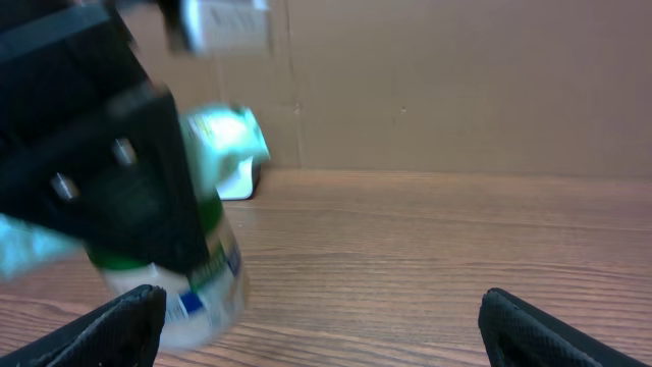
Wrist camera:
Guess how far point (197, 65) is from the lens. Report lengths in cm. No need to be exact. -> 61 cm, roughly.
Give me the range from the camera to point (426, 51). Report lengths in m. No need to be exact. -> It's roughly 0.53 m from the lens.
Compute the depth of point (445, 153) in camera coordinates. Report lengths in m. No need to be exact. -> Roughly 0.59 m.
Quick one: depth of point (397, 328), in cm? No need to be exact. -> 31 cm or so.
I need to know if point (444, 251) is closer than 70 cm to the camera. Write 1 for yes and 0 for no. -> 1
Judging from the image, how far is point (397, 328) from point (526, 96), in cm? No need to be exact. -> 44 cm or so.
